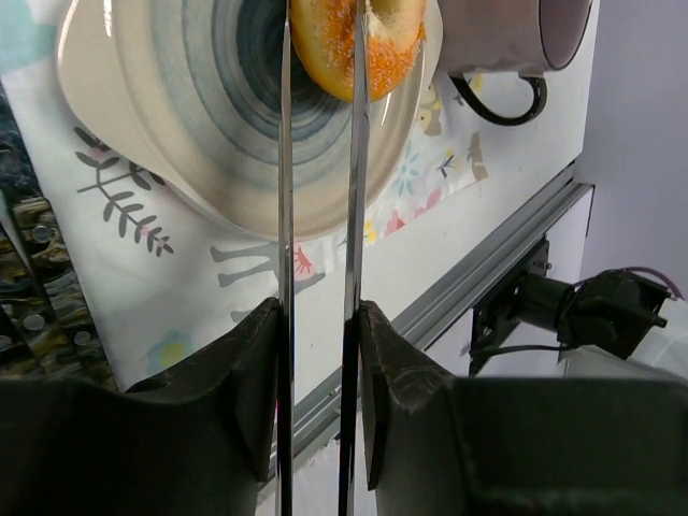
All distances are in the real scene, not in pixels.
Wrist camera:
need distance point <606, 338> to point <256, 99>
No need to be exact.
Roughly 43 cm

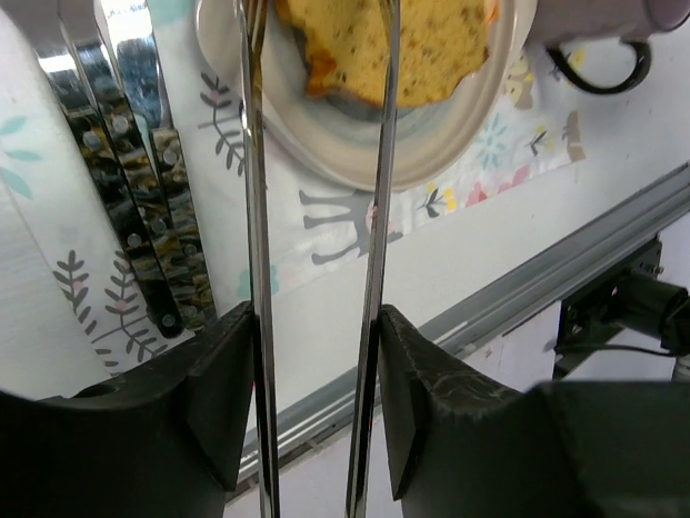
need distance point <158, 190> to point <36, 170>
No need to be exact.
Roughly 5 cm

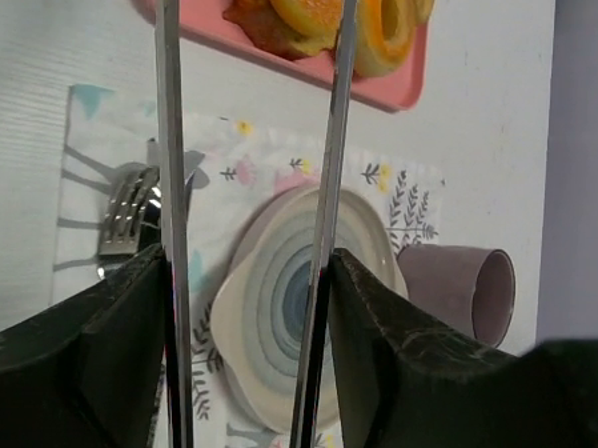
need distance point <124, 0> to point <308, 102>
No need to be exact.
Roughly 16 cm

